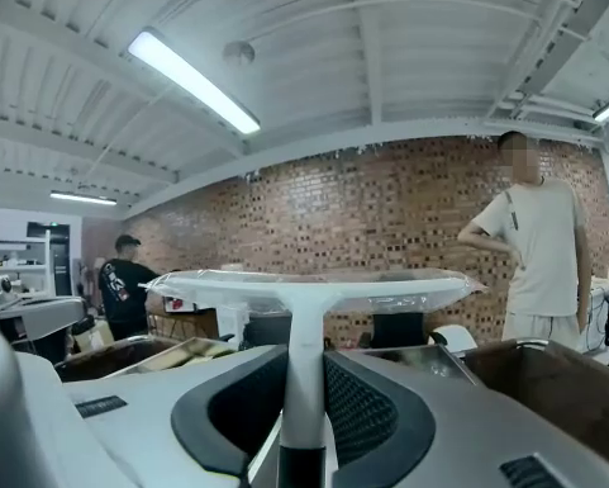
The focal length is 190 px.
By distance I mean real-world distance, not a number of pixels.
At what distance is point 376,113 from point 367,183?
2.998 feet

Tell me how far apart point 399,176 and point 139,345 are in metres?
2.719

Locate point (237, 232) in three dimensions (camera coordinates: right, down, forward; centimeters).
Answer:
(-104.4, -18.0, 288.5)

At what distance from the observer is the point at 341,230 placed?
2.309 m

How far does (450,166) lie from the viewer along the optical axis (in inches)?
75.49

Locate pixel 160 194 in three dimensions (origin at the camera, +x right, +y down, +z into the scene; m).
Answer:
(-3.417, -1.195, 3.850)

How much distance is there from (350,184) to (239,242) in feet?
5.918

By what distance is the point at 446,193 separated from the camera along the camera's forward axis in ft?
6.310

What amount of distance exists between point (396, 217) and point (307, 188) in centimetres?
120.1

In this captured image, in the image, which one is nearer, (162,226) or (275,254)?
(275,254)

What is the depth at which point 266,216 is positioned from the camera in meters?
2.710

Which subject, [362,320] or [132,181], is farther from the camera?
[132,181]

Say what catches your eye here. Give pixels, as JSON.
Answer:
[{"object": "white T-shaped squeegee", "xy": [305, 289]}]

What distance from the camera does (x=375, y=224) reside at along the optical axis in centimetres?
217.6

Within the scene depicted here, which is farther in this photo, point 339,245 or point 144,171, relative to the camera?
point 144,171

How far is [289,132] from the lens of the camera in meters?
2.713

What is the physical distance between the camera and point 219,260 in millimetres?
2984

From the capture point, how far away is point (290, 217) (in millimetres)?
2567
